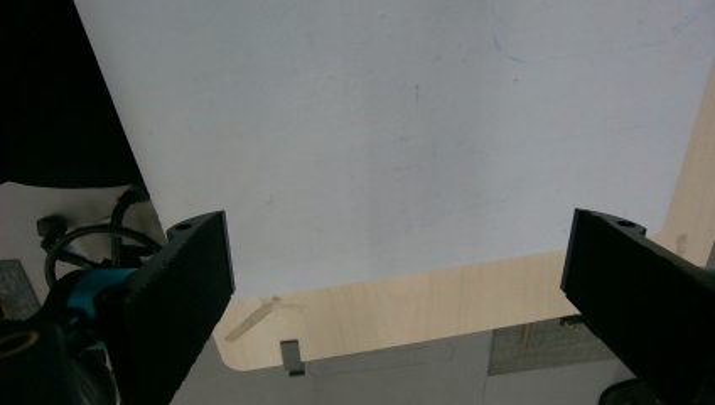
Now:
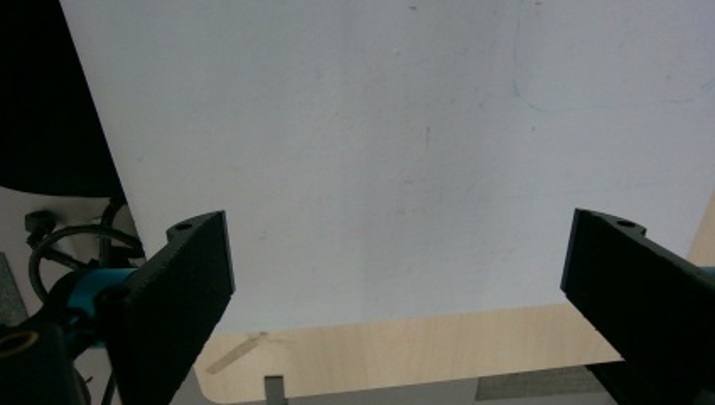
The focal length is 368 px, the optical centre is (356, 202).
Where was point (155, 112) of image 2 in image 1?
[162, 86]
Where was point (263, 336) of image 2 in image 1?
[277, 302]
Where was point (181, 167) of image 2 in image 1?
[189, 139]
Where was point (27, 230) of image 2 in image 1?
[40, 235]
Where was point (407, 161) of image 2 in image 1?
[399, 119]
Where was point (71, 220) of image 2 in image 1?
[81, 221]
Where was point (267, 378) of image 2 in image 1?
[283, 343]
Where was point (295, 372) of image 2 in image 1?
[309, 335]
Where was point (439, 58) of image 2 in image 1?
[422, 17]
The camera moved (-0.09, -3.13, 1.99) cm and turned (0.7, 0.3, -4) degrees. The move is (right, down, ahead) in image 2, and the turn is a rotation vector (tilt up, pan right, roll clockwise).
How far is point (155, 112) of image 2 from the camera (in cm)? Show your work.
Same point in image 1: (162, 86)
Lens distortion: small
With the camera's turn undone = (162, 86) rotated by (-0.7, -0.3, 4) degrees = (169, 77)
Disparity in y = 77 - 112 = -35 px
Pixels from centre = 77 - 202 = -125 px
Depth = (focal length × move down - pixels from centre × move ahead) / disparity = (368 × (-3.13) - (-125) × 1.99) / (-35) = (-1151.84 - (-248.75)) / (-35) = -903.09 / (-35) = 25.8 cm
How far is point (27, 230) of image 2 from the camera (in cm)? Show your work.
Same point in image 1: (40, 235)
Lens distortion: small
With the camera's turn undone = (40, 235) rotated by (-0.7, -0.3, 4) degrees = (35, 217)
Disparity in y = 217 - 230 = -13 px
Pixels from centre = 217 - 202 = 15 px
Depth = (focal length × move down - pixels from centre × move ahead) / disparity = (368 × (-3.13) - 15 × 1.99) / (-13) = (-1151.84 - 29.85) / (-13) = -1181.69 / (-13) = 90.9 cm
